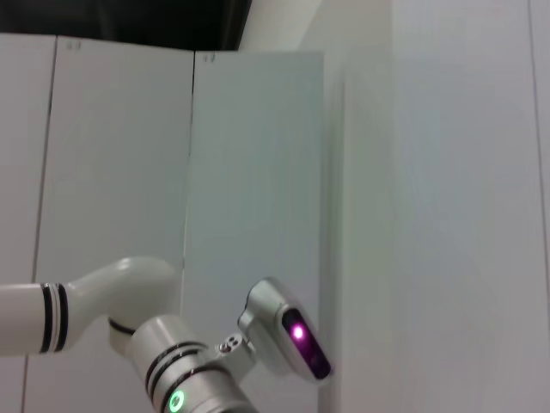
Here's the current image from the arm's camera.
Is the distance from the camera to point (x=201, y=284) smaller than the distance from the camera to point (x=365, y=102)?
A. No
B. Yes

A

Could you tell me how far apart point (x=257, y=92) and point (x=324, y=126) really are?
A. 0.39 metres
B. 1.60 metres
C. 0.79 metres
D. 0.20 metres

D

What distance is there between point (x=75, y=163) and point (x=70, y=252)?
A. 0.23 metres
B. 0.11 metres

A

I want to know how far point (x=75, y=163) is from the camera.
A. 0.38 metres
B. 0.59 metres
C. 1.37 metres
D. 0.89 metres

C

